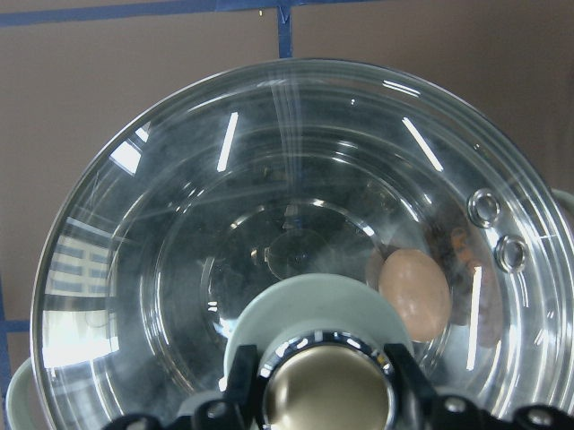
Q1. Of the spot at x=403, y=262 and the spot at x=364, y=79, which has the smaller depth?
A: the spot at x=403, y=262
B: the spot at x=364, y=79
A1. B

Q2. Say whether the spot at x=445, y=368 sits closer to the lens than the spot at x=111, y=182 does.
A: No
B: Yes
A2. A

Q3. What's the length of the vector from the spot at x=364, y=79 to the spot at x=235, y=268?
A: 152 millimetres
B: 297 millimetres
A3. A

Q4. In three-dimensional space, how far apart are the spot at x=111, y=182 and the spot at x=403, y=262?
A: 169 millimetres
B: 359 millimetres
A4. A

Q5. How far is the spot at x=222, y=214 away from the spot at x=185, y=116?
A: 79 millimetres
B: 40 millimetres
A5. A

